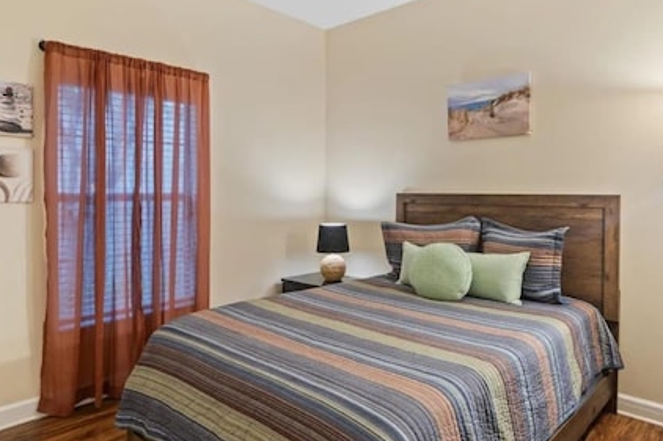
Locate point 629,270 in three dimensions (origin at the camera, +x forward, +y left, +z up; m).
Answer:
(2.67, -1.77, -0.29)

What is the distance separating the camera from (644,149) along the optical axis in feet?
8.37

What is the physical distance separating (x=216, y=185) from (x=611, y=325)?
2.84 m

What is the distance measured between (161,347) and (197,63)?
215 cm

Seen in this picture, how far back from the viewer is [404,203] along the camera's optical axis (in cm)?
374

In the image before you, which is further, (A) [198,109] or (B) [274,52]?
(B) [274,52]

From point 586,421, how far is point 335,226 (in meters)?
2.19

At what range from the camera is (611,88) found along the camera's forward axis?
105 inches

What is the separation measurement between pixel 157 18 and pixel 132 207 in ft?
4.33

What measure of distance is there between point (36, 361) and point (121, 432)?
680mm

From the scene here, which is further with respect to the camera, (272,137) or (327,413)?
(272,137)

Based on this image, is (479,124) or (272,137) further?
(272,137)

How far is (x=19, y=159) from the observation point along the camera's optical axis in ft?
8.75

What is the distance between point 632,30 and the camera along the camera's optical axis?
8.35ft

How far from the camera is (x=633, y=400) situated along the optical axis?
267cm

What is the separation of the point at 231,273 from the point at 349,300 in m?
1.39

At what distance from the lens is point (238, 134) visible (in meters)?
3.69

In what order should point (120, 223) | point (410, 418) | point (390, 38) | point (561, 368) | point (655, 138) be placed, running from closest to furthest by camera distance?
point (410, 418) < point (561, 368) < point (655, 138) < point (120, 223) < point (390, 38)

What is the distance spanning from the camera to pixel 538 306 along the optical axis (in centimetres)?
254

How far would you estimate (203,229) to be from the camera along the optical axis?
3.41 meters

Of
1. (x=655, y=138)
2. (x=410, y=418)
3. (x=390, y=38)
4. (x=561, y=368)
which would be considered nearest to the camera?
(x=410, y=418)

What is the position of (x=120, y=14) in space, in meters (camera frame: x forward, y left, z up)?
(3.00, 1.36, 1.34)

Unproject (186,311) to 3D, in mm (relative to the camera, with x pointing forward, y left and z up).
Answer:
(3396, 1023, -638)
